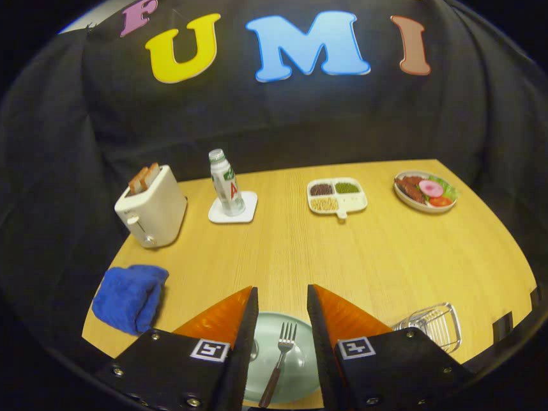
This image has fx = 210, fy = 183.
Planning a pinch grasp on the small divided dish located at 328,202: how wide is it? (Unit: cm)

15.5

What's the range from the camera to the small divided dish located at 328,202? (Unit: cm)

50.9

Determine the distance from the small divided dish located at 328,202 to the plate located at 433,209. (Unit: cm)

28.2

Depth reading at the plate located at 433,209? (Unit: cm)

41.9

